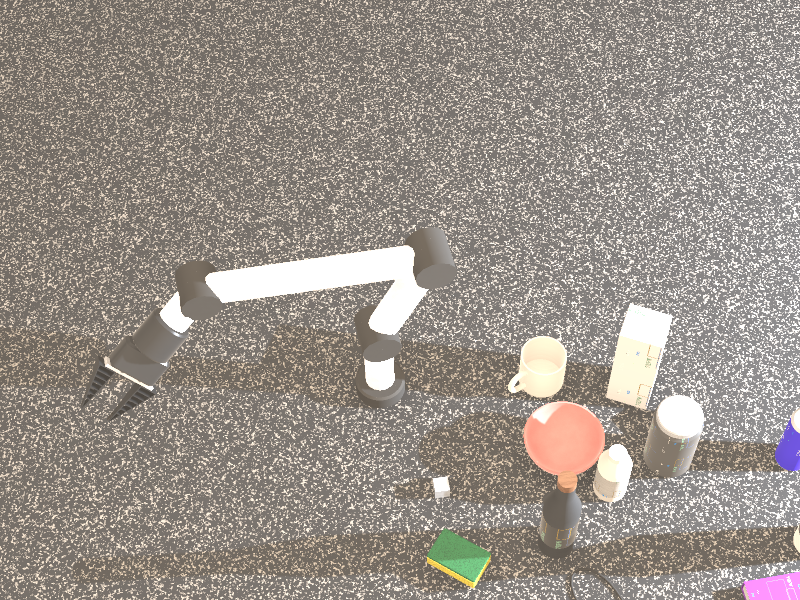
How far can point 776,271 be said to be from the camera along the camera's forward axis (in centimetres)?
257.1

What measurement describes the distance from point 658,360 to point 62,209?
3.913 ft

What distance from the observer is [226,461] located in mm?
2370

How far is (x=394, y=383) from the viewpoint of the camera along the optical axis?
94.89 inches

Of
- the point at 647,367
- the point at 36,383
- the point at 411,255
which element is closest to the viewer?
the point at 411,255

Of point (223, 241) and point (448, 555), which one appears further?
point (223, 241)

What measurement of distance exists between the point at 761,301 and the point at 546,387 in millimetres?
457

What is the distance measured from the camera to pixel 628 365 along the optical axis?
2.32 meters

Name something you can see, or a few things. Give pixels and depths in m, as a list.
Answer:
- bottle (560,517): 2.138 m
- mug (540,367): 2.459 m

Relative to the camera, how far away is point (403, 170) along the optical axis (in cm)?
272.2

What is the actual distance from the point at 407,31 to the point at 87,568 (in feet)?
4.35

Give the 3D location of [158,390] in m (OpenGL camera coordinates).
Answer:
(-0.430, -0.161, -2.451)

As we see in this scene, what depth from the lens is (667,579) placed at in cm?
223.6

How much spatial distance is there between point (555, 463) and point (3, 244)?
1.13m

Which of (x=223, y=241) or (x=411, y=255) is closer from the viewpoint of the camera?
(x=411, y=255)

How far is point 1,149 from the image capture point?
277.0 centimetres

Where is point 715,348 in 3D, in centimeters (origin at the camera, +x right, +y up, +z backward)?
(56.9, -8.7, -248.0)

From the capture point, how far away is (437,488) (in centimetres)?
230.6
